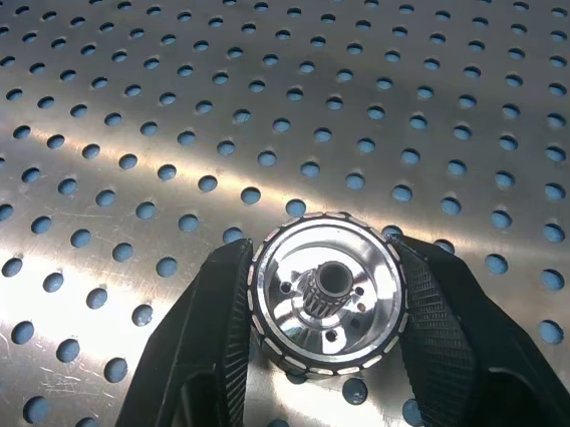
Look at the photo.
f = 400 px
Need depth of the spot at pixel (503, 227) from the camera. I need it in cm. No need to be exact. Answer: 14cm
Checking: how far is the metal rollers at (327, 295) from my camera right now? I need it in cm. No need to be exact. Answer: 9cm
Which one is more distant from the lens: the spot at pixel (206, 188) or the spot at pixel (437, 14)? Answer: The spot at pixel (437, 14)
